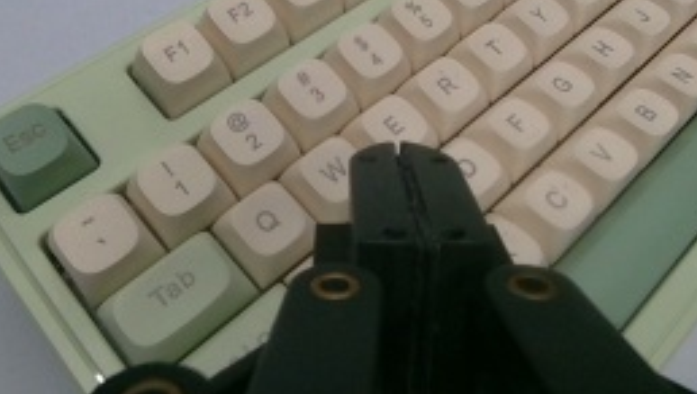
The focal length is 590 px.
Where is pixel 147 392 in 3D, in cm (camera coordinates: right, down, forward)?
(-2.1, 2.0, 6.1)

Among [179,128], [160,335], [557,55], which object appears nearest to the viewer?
[160,335]

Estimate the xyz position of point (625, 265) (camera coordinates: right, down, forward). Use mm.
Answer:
(60, 15, 130)

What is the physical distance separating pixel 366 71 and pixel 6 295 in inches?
4.11

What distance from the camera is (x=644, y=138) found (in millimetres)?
143

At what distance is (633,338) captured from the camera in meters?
0.126

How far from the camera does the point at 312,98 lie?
13.6cm

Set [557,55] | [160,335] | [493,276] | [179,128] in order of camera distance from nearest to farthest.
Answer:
[493,276] < [160,335] < [179,128] < [557,55]

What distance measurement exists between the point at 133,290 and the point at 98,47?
0.337ft

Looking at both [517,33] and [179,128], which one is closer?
[179,128]

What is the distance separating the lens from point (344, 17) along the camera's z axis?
0.156 meters

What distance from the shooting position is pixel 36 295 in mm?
117

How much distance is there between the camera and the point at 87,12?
0.622ft

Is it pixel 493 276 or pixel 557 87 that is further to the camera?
pixel 557 87

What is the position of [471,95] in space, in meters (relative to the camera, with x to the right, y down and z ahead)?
(0.030, -0.025, 0.145)

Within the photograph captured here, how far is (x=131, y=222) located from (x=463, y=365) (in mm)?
73

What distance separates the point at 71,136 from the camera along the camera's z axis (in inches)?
4.94

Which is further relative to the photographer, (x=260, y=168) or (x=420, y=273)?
(x=260, y=168)

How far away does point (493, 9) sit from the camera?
16.0cm

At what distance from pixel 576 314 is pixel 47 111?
0.366 feet

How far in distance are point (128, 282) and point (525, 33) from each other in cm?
11.7

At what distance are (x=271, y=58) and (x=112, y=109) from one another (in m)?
0.041

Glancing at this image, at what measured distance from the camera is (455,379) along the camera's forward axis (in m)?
0.079
